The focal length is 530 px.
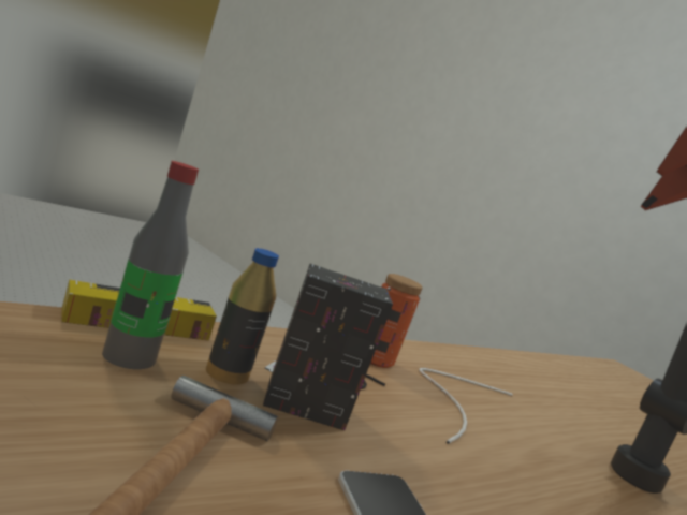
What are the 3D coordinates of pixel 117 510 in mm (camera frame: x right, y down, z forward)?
(-152, 170, 357)

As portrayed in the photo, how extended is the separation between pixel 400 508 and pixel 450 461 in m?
0.155

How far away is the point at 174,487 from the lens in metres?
0.432

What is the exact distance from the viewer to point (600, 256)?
8.655 ft

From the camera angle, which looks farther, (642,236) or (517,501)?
(642,236)

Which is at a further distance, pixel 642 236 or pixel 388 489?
pixel 642 236

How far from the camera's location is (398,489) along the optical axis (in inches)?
20.63

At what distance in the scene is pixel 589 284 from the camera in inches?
104.69

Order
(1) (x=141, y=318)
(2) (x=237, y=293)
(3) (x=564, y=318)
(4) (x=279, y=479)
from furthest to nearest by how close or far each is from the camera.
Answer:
(3) (x=564, y=318) → (2) (x=237, y=293) → (1) (x=141, y=318) → (4) (x=279, y=479)

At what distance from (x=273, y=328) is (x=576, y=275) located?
2262mm

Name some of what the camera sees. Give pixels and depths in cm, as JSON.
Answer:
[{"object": "jar", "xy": [397, 319], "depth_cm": 83.3}, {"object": "bottle", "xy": [244, 321], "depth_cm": 61.4}, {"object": "hammer", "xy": [187, 444], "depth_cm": 45.1}]

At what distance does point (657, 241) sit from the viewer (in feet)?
8.142

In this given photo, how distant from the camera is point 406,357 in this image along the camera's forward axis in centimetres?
94.6

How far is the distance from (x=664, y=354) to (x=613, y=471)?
197.3 cm

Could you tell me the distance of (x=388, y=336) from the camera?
83.8cm

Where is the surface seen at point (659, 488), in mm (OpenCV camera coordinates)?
(443, 324, 742)

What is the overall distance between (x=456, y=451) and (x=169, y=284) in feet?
1.328

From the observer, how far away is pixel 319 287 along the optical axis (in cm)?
58.1
